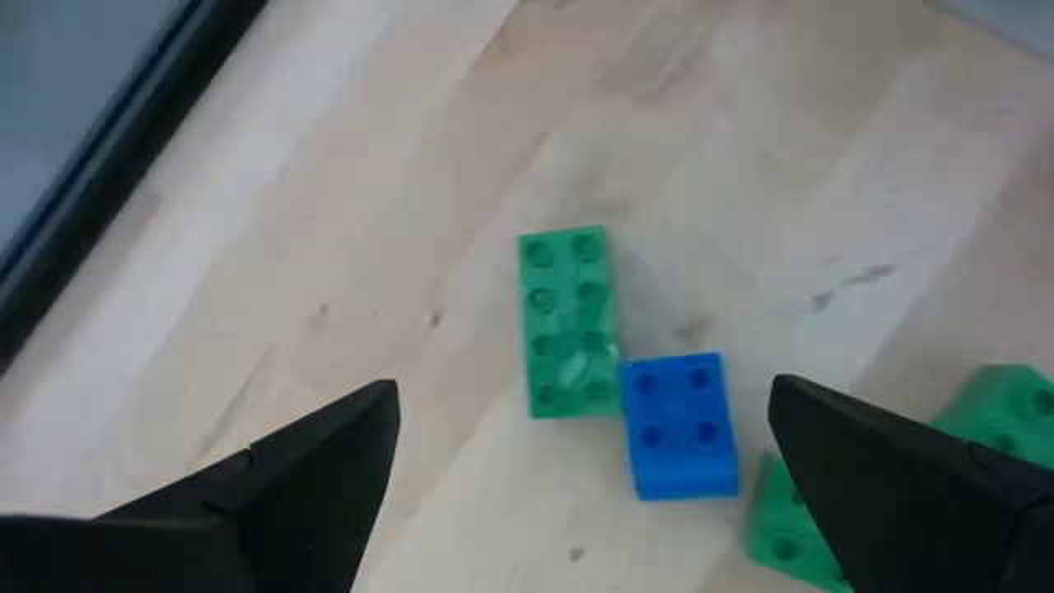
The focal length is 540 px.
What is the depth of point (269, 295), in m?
0.232
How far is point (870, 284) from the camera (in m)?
0.178
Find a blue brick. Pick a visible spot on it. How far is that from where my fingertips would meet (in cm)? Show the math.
Where the fingertips would meet: at (580, 395), depth ≈ 11.0 cm
Blue brick: at (677, 424), depth ≈ 16.2 cm
Ahead = object depth - fingertip depth = 16.2 - 11.0 = 5.2 cm
Right of the fingertips ≈ 3.5 cm
Down from the fingertips ≈ 1.8 cm
Straight-line distance = √(ahead² + right² + down²) = √(5.2² + 3.5² + 1.8²) = 6.5 cm
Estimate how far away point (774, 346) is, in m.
0.182
